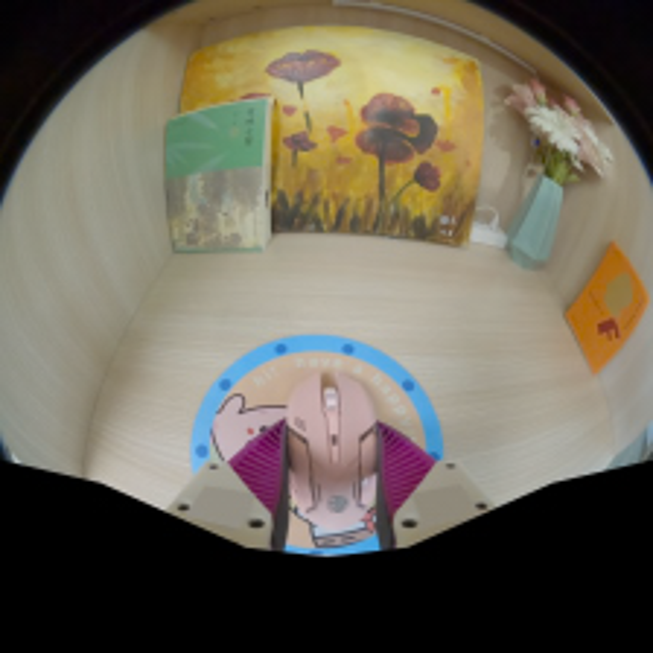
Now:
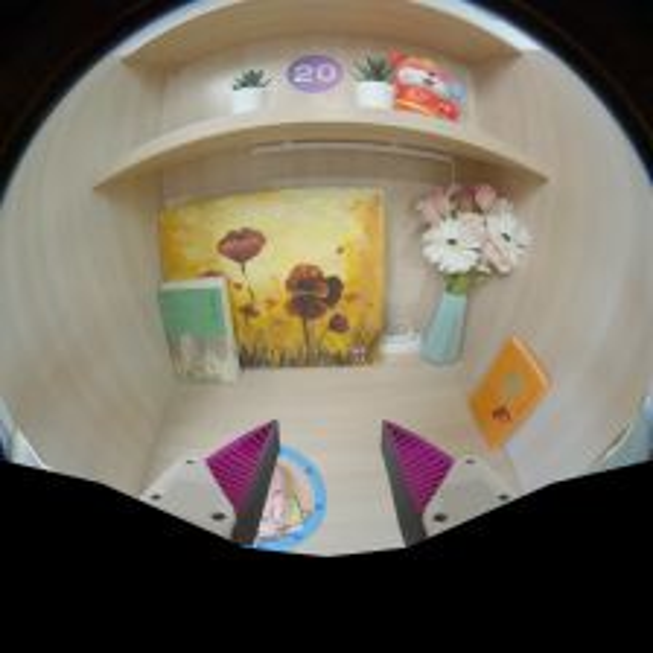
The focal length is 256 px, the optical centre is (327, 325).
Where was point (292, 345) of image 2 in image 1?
[359, 196]
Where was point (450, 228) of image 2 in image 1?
[549, 114]
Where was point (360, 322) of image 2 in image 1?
[454, 180]
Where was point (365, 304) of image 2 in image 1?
[462, 160]
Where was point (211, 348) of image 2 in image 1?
[232, 190]
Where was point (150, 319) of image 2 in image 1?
[147, 152]
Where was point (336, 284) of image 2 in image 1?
[430, 125]
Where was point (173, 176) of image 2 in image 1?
[218, 24]
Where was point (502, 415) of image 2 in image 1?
[610, 329]
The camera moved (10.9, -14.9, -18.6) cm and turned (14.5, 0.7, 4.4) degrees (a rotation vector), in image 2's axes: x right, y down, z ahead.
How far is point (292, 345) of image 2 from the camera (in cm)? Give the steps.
Match in image 1: (359, 196)
Lens distortion: too large to triangulate
Estimated depth ≈ 57.5 cm
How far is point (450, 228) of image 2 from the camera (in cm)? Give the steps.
Match in image 1: (549, 114)
Lens distortion: too large to triangulate
Estimated depth ≈ 41.3 cm
